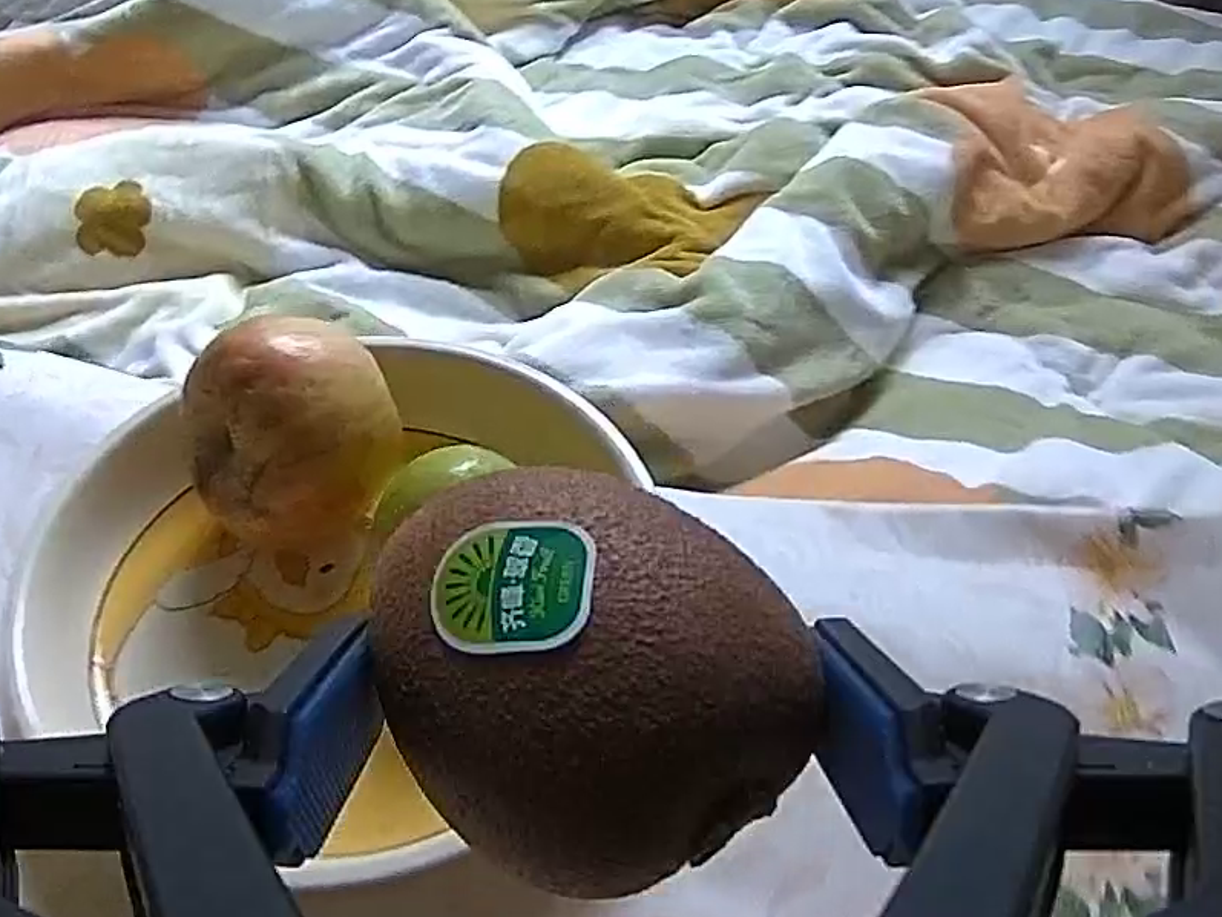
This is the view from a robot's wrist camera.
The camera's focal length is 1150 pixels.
Prompt: What's the minimum gripper opening that fits around the kiwi at <598, 764> in centimeters?
Response: It's about 4.4 centimetres across.

Prompt: How far back from the lens is the kiwi at <598, 764> in centimeters?
Response: Around 11.1 centimetres.

